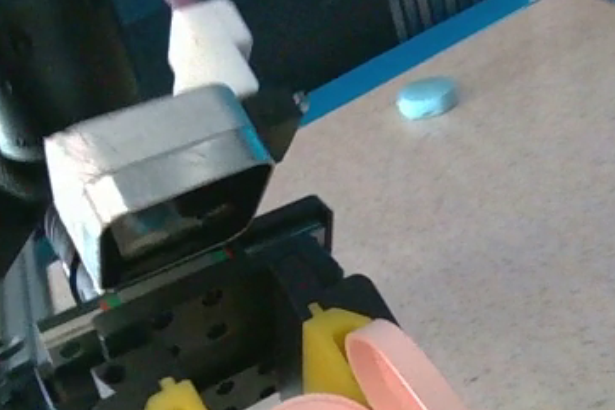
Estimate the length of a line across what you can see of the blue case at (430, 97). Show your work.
Actual size: about 6.2 cm
Endpoints: (398, 105), (456, 91)
Apparent size = sqrt((456 - 398)^2 + (105 - 91)^2) = 60 px
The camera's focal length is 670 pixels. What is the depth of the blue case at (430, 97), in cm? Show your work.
Distance from the camera = focal length * actual size / apparent size = 670 * 6.2 / 60 = 69.2 cm
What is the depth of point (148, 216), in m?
0.14
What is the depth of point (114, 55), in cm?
21.5
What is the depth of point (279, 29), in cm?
78.1
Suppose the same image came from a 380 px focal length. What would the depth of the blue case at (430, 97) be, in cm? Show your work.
Distance from the camera = focal length * actual size / apparent size = 380 * 6.2 / 60 = 39.3 cm
